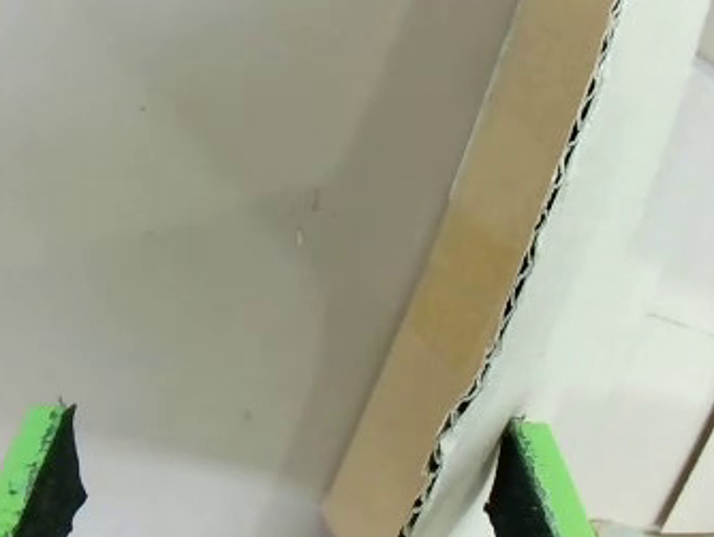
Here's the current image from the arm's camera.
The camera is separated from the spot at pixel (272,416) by 30.8 centimetres.
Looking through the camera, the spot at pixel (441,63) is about 29.0 centimetres away.
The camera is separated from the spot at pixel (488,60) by 29.8 centimetres.
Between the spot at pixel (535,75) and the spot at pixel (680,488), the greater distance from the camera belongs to the spot at pixel (680,488).
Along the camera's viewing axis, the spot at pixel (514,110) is 28.6 centimetres out.
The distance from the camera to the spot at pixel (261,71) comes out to 26.5 centimetres.
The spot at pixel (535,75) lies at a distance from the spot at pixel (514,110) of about 1.6 centimetres.
